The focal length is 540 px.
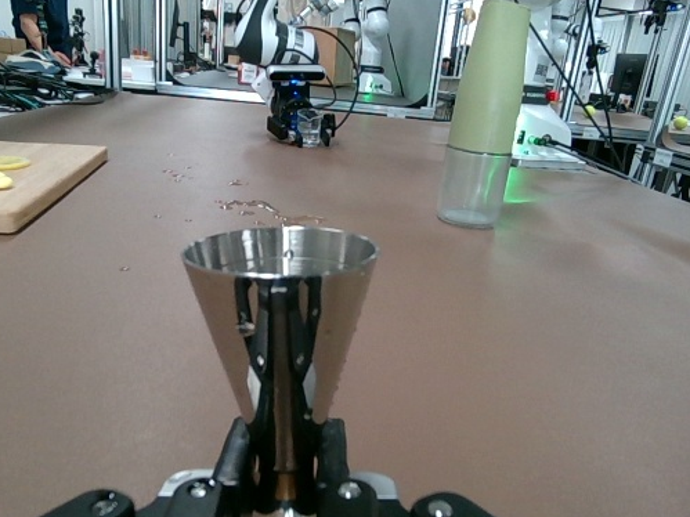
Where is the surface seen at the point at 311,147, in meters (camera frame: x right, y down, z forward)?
(-0.064, -0.211, 1.010)

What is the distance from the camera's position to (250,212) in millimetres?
564

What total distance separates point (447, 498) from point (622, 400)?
9.07 inches

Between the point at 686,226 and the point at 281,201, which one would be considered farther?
the point at 686,226

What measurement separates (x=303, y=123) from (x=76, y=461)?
34.08 inches

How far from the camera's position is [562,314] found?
1.323 ft

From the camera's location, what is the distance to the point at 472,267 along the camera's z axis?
0.48 metres

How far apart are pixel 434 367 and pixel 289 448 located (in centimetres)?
19.9

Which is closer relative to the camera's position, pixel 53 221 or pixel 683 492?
pixel 683 492

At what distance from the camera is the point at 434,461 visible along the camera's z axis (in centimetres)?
23.6

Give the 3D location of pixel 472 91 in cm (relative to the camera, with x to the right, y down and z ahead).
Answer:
(13.4, -17.6, 56.7)

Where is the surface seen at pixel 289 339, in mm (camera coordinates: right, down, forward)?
(-11, 16, 109)

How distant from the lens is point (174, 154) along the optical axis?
0.81 metres

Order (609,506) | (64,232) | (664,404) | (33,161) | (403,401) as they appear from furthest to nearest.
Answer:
(33,161), (64,232), (664,404), (403,401), (609,506)

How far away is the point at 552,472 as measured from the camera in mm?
239

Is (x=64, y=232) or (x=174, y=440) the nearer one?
(x=174, y=440)

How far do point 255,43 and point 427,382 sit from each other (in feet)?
2.79

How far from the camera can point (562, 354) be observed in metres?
0.34

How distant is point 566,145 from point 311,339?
43.15 inches

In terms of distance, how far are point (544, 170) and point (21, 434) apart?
1.01 meters

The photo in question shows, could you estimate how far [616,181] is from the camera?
101.1 centimetres

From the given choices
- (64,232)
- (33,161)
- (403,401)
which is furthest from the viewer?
(33,161)

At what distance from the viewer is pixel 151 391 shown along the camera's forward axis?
25.7 centimetres
